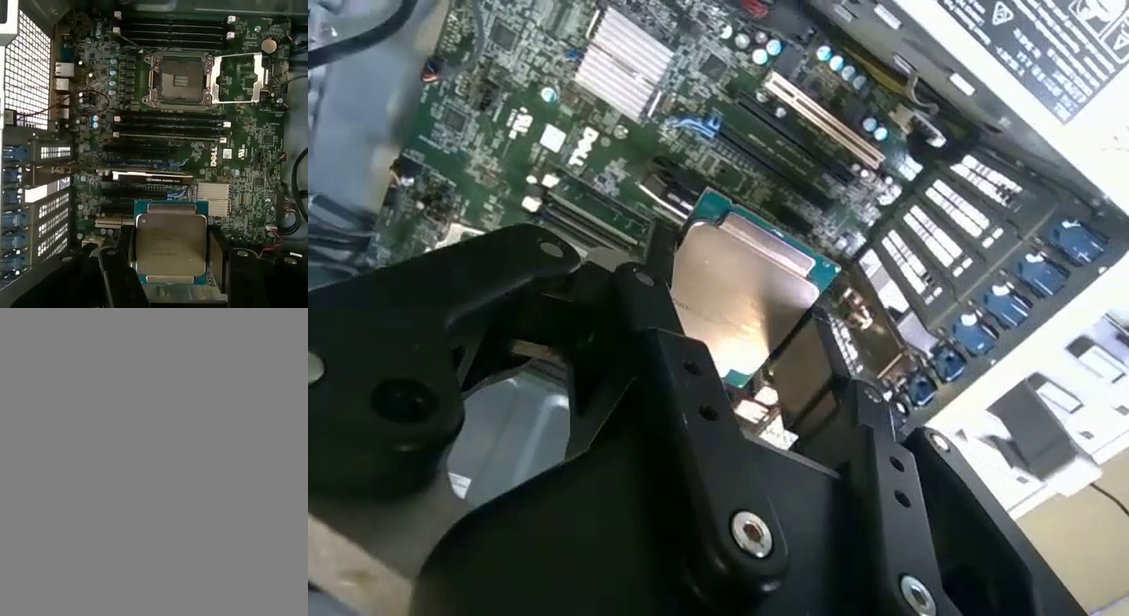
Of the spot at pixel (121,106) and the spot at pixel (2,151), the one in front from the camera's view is the spot at pixel (2,151).
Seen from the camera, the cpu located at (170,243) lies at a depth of 6.1in.
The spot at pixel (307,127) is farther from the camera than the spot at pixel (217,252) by 9.0in.
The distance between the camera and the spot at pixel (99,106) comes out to 13.6in.
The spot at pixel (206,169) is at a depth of 13.7in.
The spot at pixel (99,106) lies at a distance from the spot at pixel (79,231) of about 6.9in.
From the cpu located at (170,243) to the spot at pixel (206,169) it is 8.1in.
